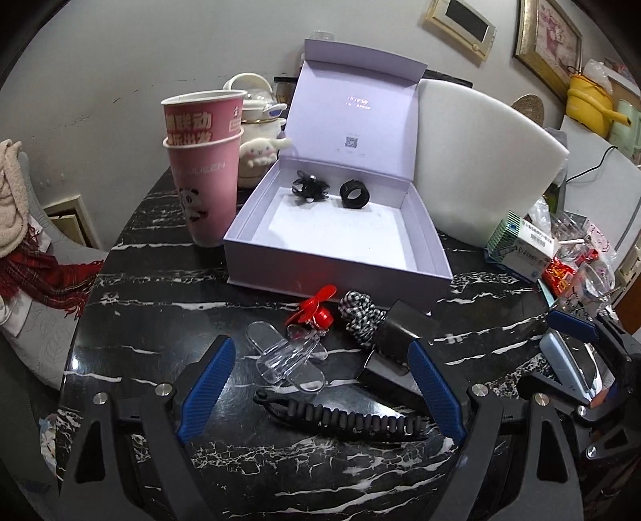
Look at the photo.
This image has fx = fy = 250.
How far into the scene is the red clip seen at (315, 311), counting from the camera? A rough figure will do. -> I'd say 20 cm.
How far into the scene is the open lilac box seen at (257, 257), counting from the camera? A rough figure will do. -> I'd say 22 cm.
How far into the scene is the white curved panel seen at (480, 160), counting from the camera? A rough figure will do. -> I'd say 29 cm.
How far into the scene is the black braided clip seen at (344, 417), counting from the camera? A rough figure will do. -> I'd say 15 cm.
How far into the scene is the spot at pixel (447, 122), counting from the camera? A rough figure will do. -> I'd say 30 cm.
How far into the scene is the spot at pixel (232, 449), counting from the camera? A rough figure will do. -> I'd say 14 cm.
